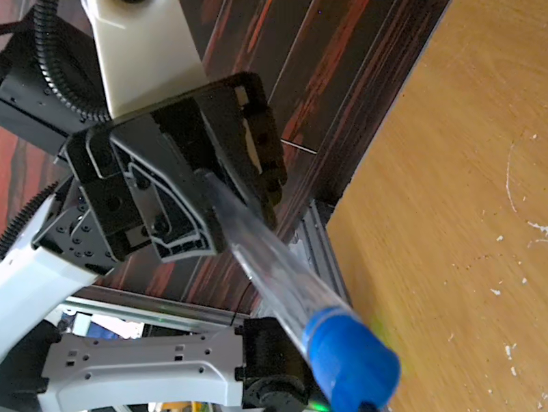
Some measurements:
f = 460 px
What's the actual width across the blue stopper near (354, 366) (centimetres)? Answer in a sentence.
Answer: My estimate is 2.0 centimetres.
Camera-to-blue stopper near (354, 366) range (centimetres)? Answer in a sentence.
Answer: It's 10.8 centimetres away.
